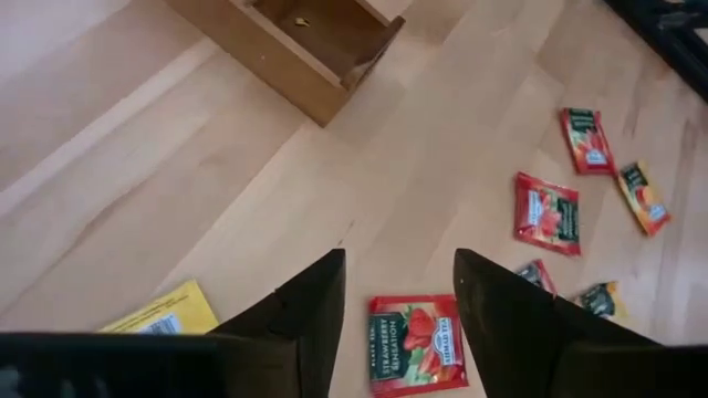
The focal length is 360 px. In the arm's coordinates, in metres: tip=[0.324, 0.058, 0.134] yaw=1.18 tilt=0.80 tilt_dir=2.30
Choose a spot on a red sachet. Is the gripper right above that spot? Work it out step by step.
Red sachet: pixel (417, 343)
Where the gripper would land: (286, 301)
Gap right in the picture ≈ 0.093 m
Gap up in the picture ≈ -0.026 m
Picture right, in the arm's axes = (cos(yaw), sin(yaw)) = (cos(1.18), sin(1.18)) = (0.381, 0.925)
Picture up, in the arm's axes = (-sin(yaw), cos(yaw)) = (-0.925, 0.381)
Move = gap right × picture right + gap up × picture up = 0.093 × (0.381, 0.925) + (-0.026) × (-0.925, 0.381) = (0.059, 0.076) m
Target = tip + move = (0.324, 0.058) + (0.059, 0.076) = (0.383, 0.134) m
Distance to move = √(0.059² + 0.076²) = 0.096 m
Lined up (within 0.02 m)? 0.096 ≥ 0.02, so no
